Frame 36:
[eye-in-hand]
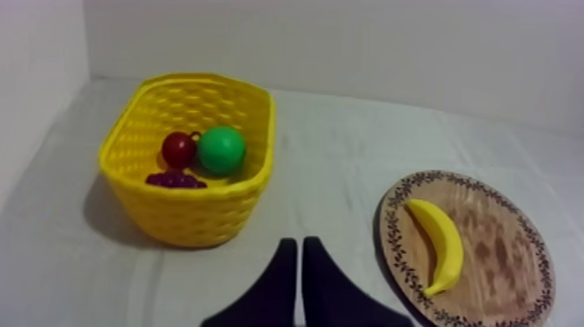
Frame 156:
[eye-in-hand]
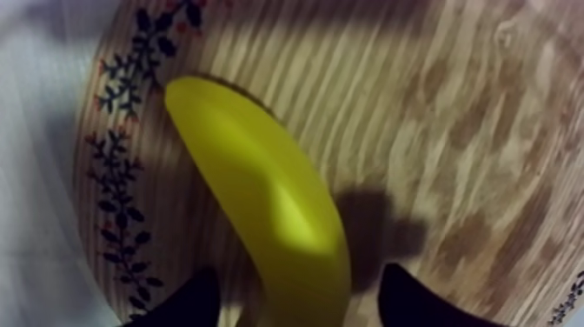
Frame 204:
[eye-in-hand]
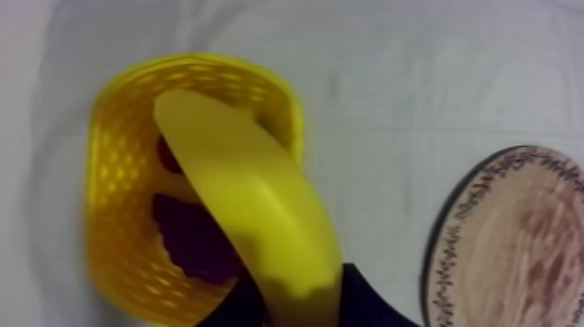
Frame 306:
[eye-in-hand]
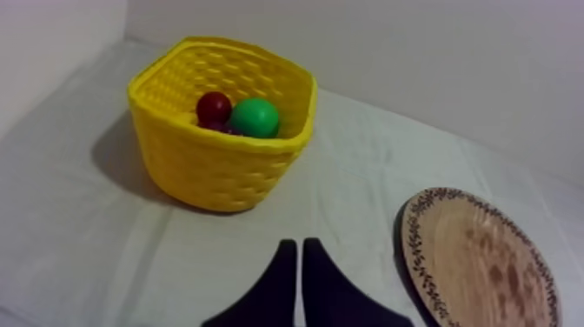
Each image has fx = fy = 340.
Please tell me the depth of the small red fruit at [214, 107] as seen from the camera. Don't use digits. Forty-two centimetres
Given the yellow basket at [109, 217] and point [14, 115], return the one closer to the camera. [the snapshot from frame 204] The yellow basket at [109, 217]
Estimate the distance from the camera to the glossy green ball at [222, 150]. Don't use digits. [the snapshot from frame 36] Forty-three centimetres
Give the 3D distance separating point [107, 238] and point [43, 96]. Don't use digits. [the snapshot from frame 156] Eight centimetres
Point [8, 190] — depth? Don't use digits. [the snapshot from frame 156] Fourteen centimetres
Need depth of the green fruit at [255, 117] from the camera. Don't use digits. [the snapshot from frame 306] Forty-one centimetres
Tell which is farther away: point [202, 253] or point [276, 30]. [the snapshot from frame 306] Point [276, 30]
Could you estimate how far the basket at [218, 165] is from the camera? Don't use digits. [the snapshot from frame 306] Twenty-nine centimetres
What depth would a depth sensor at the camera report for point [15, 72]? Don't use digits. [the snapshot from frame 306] Thirty-one centimetres
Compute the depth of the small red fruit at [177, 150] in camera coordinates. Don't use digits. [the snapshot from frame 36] Forty-four centimetres
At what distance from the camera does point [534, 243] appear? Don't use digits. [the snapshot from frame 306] Forty-eight centimetres
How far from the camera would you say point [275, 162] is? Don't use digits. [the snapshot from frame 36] Fifty-two centimetres
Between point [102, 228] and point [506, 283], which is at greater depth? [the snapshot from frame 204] Point [506, 283]
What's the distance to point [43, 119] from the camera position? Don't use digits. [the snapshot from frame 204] Thirty-six centimetres
